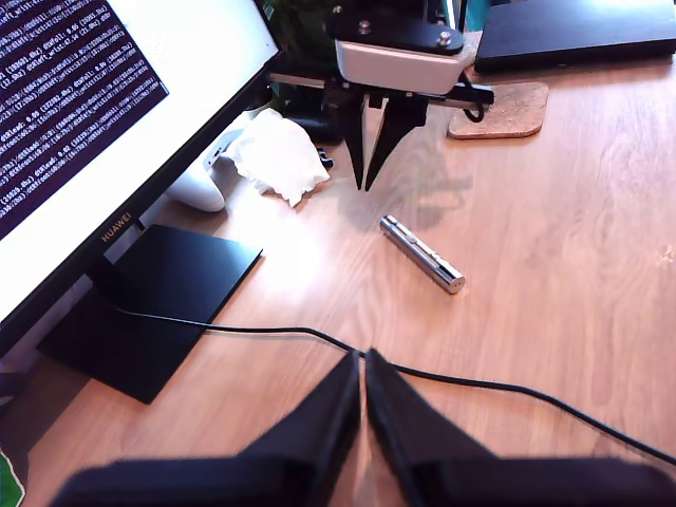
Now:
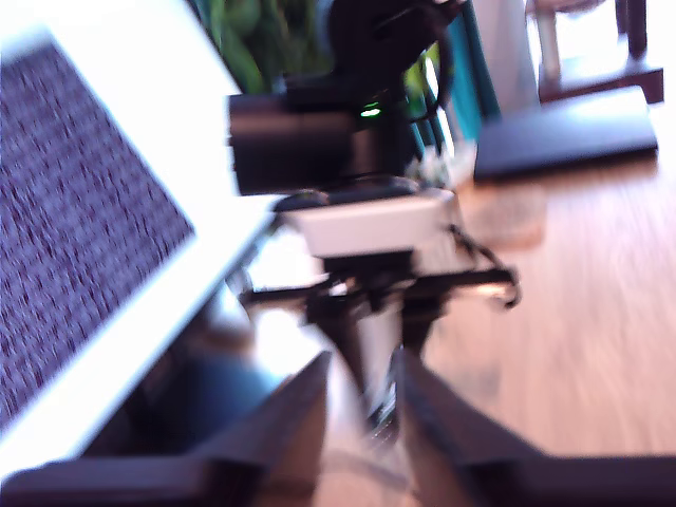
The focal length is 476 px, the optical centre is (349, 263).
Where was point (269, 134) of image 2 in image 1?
moved
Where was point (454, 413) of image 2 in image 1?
on the gripper
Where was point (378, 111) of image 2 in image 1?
moved
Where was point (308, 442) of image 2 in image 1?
on the gripper
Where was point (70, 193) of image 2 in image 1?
out of view
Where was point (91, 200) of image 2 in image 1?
out of view
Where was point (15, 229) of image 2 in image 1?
out of view
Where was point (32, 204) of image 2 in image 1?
out of view
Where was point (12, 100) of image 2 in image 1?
out of view
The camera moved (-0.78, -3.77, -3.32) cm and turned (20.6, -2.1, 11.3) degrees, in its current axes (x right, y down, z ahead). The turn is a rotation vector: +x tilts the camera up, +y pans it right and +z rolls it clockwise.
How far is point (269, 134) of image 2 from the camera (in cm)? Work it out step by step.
Match in image 1: it moved, so can't triangulate
Depth: about 25.6 cm
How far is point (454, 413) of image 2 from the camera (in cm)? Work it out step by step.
Match in image 1: it moves with the camera, so can't triangulate
Depth: about 9.4 cm
